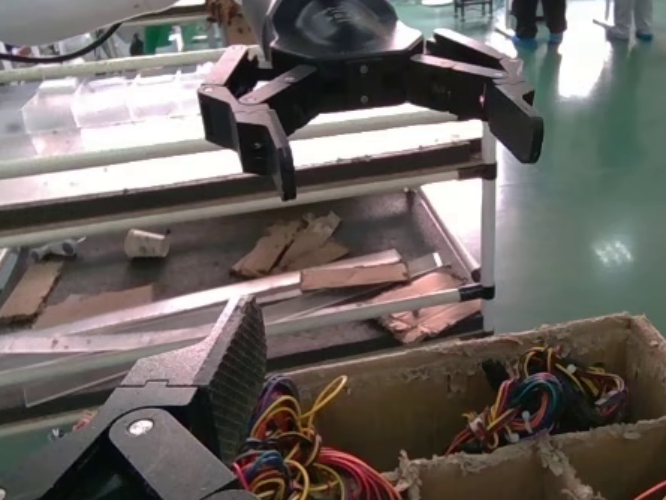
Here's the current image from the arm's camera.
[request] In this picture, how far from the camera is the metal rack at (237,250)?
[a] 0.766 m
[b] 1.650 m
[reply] [b]
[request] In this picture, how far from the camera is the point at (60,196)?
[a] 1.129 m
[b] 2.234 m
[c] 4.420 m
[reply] [a]
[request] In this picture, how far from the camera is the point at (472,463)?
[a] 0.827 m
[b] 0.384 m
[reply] [b]
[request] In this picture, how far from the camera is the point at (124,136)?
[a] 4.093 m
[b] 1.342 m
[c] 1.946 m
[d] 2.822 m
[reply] [b]
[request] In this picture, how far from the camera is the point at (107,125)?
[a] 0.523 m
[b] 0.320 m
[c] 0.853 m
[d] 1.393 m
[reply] [d]
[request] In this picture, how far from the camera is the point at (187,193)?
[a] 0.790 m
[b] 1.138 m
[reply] [b]
